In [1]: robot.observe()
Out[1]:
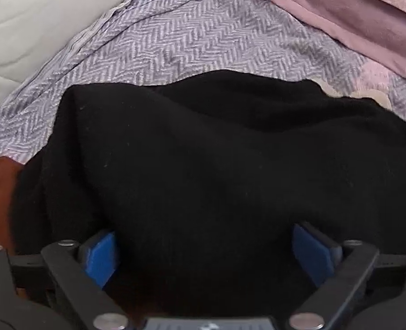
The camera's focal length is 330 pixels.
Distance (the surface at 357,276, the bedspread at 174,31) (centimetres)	33.0
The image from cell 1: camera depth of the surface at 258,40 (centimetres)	35.7
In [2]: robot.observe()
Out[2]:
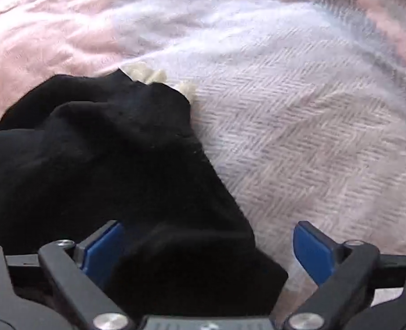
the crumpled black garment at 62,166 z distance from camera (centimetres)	23.8
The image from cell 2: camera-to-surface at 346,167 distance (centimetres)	24.3
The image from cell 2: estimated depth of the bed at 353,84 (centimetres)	27.4
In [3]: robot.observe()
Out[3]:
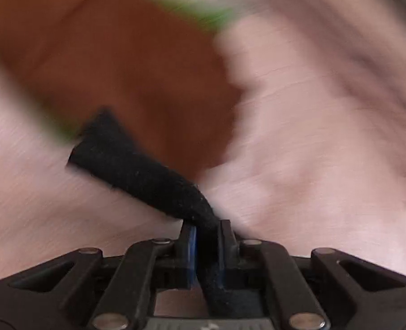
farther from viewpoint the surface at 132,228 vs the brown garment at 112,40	brown garment at 112,40
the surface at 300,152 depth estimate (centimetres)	35.4
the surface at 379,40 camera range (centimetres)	44.3
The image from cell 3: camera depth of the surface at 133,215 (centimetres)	23.3
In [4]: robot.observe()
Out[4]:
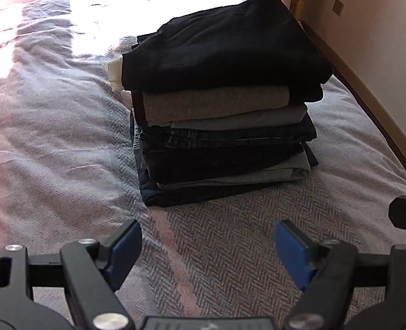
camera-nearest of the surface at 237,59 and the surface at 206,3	surface at 237,59
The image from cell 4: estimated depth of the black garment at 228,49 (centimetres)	46.8
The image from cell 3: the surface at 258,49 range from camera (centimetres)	44.1
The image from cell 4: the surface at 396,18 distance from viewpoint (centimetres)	133.0
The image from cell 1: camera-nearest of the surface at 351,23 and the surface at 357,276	surface at 357,276
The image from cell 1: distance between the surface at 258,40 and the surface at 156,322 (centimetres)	34.8
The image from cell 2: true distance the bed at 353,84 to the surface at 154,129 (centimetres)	17.9
